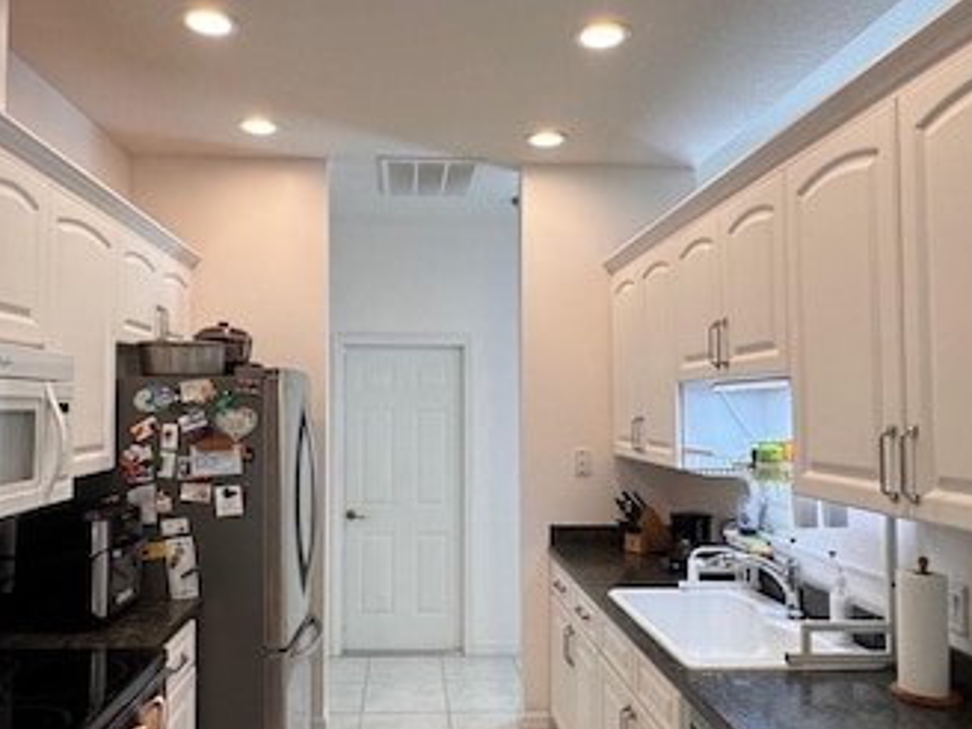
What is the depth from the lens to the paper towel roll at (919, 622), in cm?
176.5
